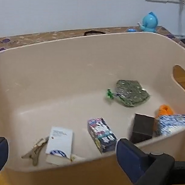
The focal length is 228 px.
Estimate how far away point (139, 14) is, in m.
0.66
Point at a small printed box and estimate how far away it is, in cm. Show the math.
Position in the image: (102, 135)
Edges: (93, 140), (111, 129)
Span in the image = √((111 − 93)² + (140 − 129)²) = 21 px
Actual span ≈ 2.9 cm
Depth = focal length × actual span / span in the image = 228 × 2.9 / 21 = 31.5 cm
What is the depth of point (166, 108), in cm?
33.2
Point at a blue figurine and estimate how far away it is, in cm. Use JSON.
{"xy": [150, 23], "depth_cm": 58.4}
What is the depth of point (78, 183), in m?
0.19
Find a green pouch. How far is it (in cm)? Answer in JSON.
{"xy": [132, 93], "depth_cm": 36.8}
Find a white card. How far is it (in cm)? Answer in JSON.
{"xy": [60, 146], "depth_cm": 27.5}
